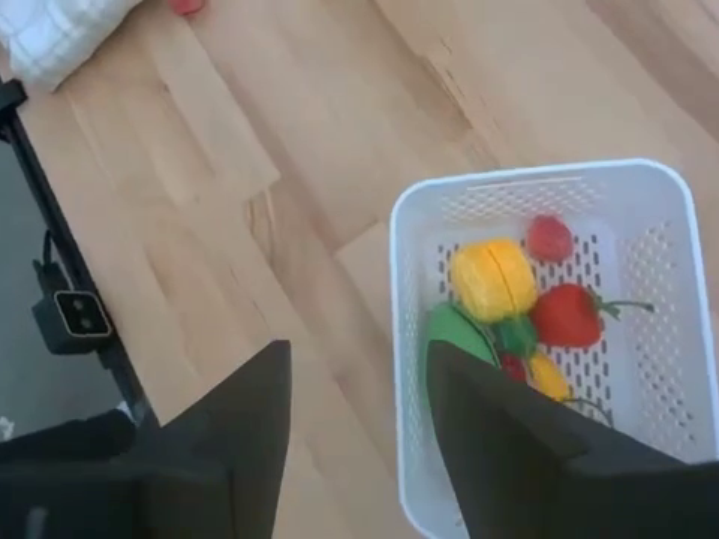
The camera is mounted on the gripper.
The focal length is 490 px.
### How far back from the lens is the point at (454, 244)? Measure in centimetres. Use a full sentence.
The z-distance from the camera to the point at (454, 244) is 35.7 cm.

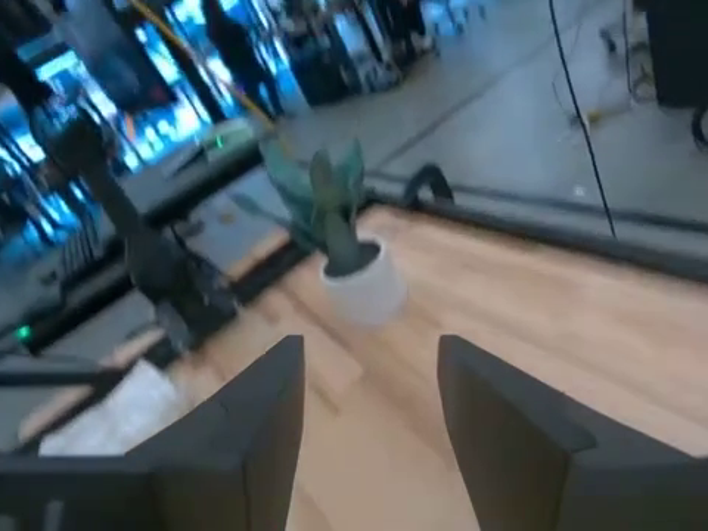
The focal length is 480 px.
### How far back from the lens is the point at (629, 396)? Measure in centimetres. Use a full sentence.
The z-distance from the camera to the point at (629, 396) is 39.5 cm.

